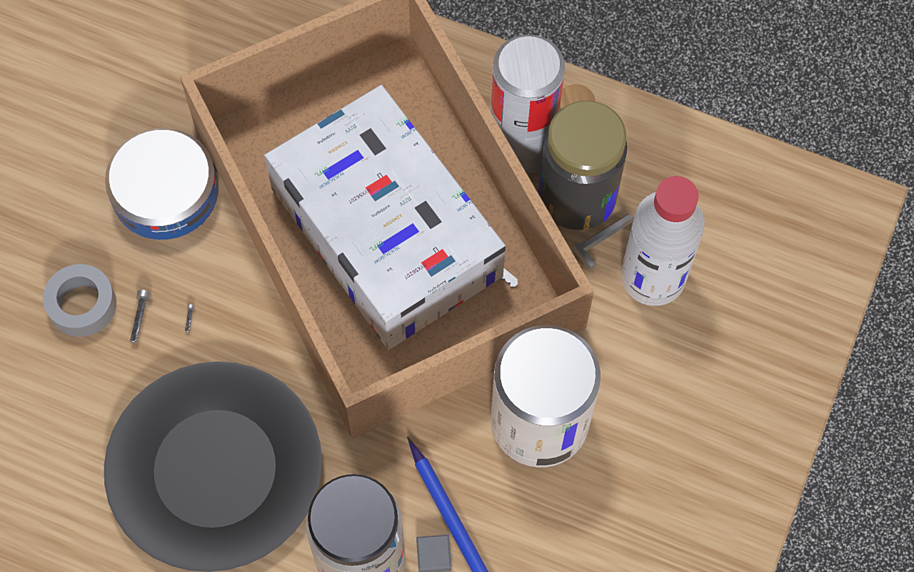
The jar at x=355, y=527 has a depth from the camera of 1.09 metres.
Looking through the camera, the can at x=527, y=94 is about 1.21 metres away.
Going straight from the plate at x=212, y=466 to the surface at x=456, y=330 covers 0.21 metres.
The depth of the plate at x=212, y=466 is 1.24 metres.
